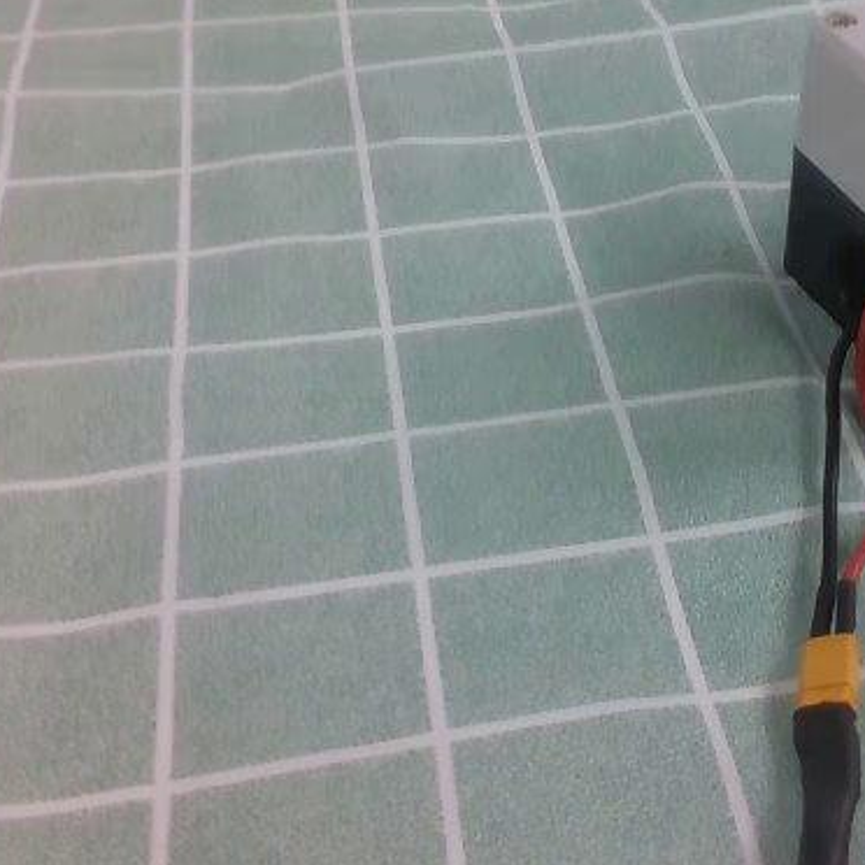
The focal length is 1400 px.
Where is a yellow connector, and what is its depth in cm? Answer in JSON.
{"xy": [831, 656], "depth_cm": 25.3}
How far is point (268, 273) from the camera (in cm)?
35.0
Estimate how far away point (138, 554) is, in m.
0.283
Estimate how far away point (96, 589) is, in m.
0.276
